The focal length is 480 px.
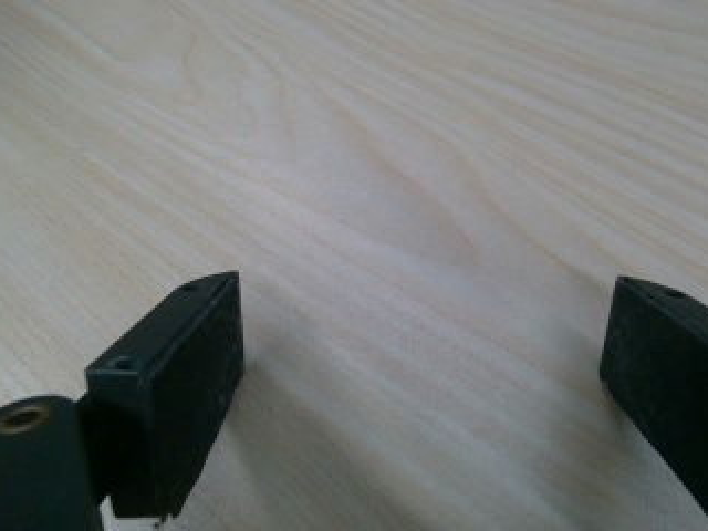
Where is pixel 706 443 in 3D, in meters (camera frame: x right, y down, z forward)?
(0.050, 0.025, 0.066)

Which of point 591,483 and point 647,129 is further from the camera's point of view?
point 647,129

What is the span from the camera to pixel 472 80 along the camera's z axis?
0.15 metres

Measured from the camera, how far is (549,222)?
12.0 cm

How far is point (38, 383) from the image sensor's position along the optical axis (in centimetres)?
10.6

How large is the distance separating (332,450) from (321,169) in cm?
7.2

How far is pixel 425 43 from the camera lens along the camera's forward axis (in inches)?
6.10

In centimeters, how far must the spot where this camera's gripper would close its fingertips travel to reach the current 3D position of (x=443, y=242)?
1.6

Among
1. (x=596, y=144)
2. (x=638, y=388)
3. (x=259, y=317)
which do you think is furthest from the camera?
(x=596, y=144)

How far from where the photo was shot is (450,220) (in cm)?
12.2

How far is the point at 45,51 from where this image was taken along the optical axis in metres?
0.16

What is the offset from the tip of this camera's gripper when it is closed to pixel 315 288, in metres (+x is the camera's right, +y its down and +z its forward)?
(-0.023, -0.001, 0.002)

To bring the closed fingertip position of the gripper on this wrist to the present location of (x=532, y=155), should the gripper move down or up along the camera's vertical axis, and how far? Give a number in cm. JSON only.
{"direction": "up", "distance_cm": 3.7}

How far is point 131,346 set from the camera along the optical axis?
0.06m

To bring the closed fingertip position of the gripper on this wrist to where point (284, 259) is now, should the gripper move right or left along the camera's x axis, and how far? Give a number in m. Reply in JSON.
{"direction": "left", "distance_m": 0.031}

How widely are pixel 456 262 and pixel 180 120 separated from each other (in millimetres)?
91

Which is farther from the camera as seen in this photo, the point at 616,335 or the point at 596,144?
the point at 596,144

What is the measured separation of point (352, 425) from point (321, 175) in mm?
66

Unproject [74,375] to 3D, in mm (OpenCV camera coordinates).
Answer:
(-61, 24, 107)

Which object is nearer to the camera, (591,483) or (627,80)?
(591,483)

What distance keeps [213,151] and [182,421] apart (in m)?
0.09

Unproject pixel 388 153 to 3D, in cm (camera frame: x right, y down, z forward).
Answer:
(1.0, -3.1, 13.3)

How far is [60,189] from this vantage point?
0.13 meters

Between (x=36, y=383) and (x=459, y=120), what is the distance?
0.406 feet

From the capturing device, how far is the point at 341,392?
10.2 cm

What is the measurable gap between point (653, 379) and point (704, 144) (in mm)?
90

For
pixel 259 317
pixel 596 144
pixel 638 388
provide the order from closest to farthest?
pixel 638 388 < pixel 259 317 < pixel 596 144
